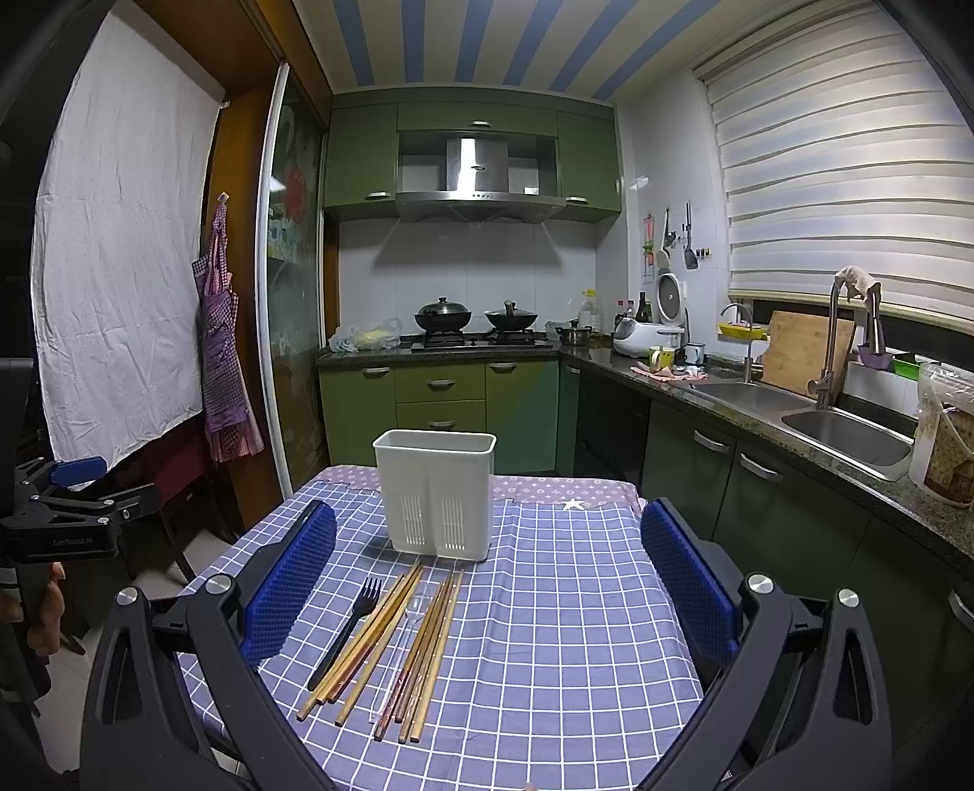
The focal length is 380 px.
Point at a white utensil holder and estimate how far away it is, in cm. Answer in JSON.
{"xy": [434, 476], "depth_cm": 42.9}
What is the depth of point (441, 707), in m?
0.245
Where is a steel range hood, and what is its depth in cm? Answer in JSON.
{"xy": [478, 193], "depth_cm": 177.5}
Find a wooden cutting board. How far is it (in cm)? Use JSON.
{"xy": [792, 358], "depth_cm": 97.1}
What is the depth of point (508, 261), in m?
2.323
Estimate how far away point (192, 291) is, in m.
1.078
